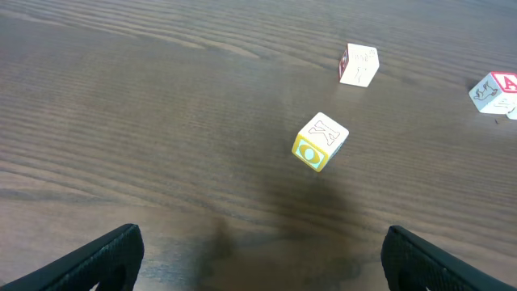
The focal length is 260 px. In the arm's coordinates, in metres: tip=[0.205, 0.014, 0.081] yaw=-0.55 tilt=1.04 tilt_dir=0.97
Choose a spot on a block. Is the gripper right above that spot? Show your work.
Block: at (321, 137)
Where the gripper would land: (244, 274)
Gap right in the image ≈ 0.054 m
Gap up in the image ≈ 0.093 m
Image right, in the arm's axes = (cos(yaw), sin(yaw)) = (cos(-0.55), sin(-0.55)) = (0.853, -0.523)
Image up, in the arm's axes = (-sin(yaw), cos(yaw)) = (0.523, 0.853)
Move = gap right × image right + gap up × image up = 0.054 × (0.853, -0.523) + 0.093 × (0.523, 0.853) = (0.095, 0.051) m
Goal = tip + move = (0.205, 0.014) + (0.095, 0.051) = (0.300, 0.065) m
Distance to move = √(0.095² + 0.051²) = 0.108 m
Lined up (within 0.02 m)? 0.108 ≥ 0.02, so no
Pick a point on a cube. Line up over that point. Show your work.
Cube: at (493, 94)
Where the gripper would land: (244, 274)
Gap right in the image ≈ 0.242 m
Gap up in the image ≈ 0.165 m
Image right, in the arm's axes = (cos(yaw), sin(yaw)) = (cos(-0.55), sin(-0.55)) = (0.853, -0.523)
Image up, in the arm's axes = (-sin(yaw), cos(yaw)) = (0.523, 0.853)
Move = gap right × image right + gap up × image up = 0.242 × (0.853, -0.523) + 0.165 × (0.523, 0.853) = (0.293, 0.014) m
Goal = tip + move = (0.205, 0.014) + (0.293, 0.014) = (0.498, 0.028) m
Distance to move = √(0.293² + 0.014²) = 0.293 m
Lined up already (within 0.02 m)? 0.293 ≥ 0.02, so no
